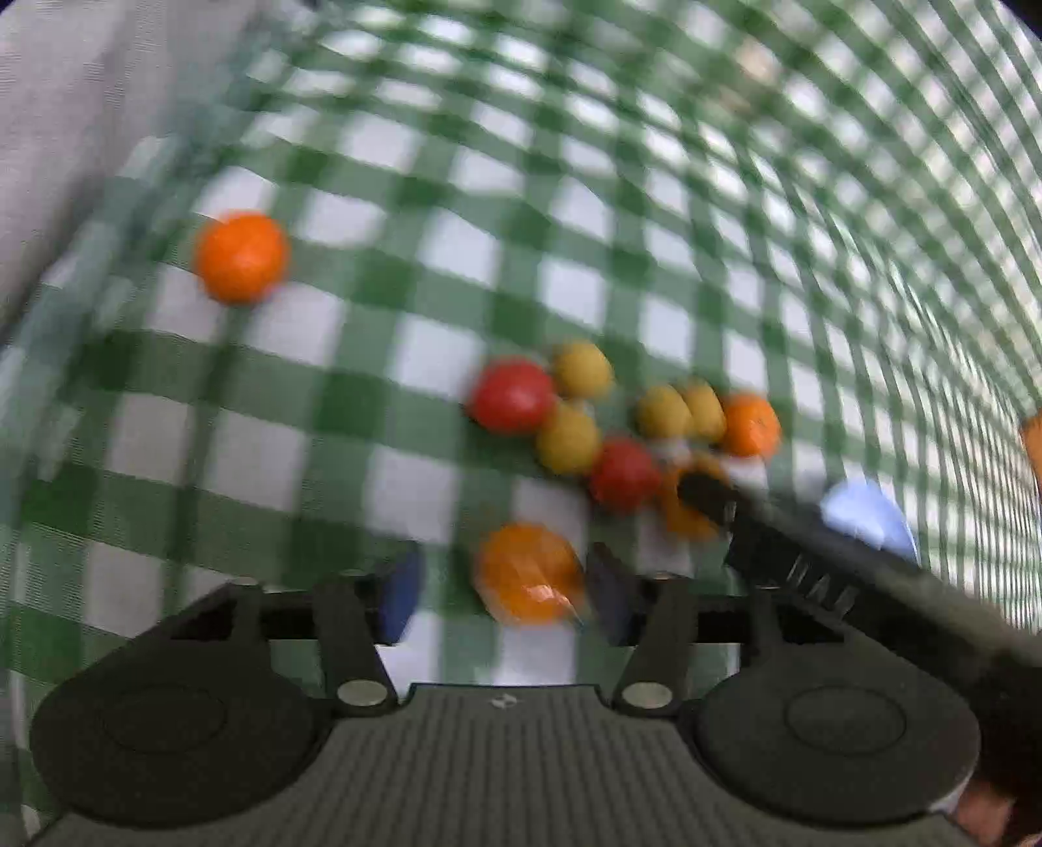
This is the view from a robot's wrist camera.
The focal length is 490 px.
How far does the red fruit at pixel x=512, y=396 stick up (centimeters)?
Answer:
~2.0cm.
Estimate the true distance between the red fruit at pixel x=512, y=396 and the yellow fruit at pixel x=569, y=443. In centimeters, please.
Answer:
~3.0cm.
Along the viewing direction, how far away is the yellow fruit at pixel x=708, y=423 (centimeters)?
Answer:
~23.6cm.
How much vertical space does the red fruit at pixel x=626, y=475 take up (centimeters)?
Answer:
~1.8cm.
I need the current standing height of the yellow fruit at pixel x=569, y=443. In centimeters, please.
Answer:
~1.7cm.
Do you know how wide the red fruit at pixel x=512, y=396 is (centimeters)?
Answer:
~3.0cm.
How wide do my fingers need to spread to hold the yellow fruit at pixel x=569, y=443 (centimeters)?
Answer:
~2.6cm.
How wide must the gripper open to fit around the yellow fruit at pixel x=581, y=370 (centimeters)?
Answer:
~2.7cm.
